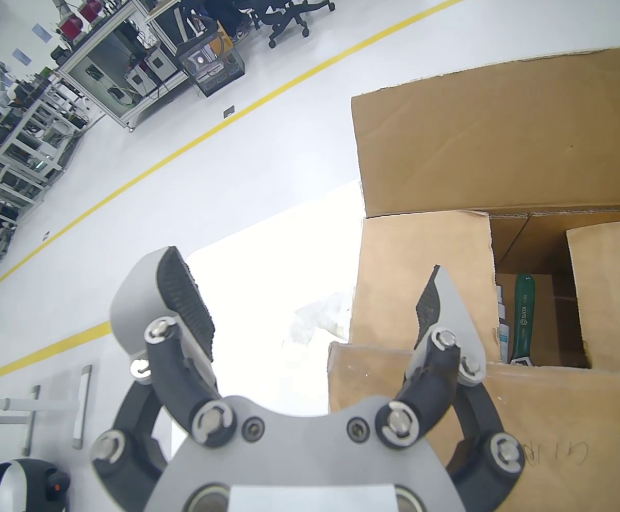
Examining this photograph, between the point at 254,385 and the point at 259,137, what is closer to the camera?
the point at 254,385

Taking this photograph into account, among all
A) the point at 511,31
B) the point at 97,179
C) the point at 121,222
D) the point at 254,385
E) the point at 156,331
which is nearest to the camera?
the point at 156,331

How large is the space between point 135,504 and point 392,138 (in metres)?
0.262

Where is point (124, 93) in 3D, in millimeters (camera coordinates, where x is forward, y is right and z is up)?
(2532, -2024, 1769)

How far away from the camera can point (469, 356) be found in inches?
3.24

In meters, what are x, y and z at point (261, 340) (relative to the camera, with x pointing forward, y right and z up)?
(0.452, -0.090, -0.155)

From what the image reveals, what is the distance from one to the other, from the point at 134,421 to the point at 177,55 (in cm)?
289.6

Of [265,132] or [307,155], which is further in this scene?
[265,132]

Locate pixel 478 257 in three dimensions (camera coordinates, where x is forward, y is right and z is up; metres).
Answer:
(0.211, 0.147, -0.002)

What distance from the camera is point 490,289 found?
0.643 ft

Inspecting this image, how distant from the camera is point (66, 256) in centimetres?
230.1

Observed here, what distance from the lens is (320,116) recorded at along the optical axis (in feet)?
5.201

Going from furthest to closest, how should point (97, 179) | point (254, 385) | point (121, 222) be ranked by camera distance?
point (97, 179)
point (121, 222)
point (254, 385)

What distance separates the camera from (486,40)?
51.09 inches

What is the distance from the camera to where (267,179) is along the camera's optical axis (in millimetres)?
1552

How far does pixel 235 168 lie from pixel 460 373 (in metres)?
1.869

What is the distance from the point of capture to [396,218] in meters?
0.260

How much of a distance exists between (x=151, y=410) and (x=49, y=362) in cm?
269.5

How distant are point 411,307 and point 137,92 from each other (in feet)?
11.714

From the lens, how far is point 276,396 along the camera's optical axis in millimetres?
400

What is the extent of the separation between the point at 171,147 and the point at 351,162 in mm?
1848

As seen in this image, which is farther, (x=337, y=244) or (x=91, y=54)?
(x=91, y=54)

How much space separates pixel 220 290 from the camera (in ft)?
1.762
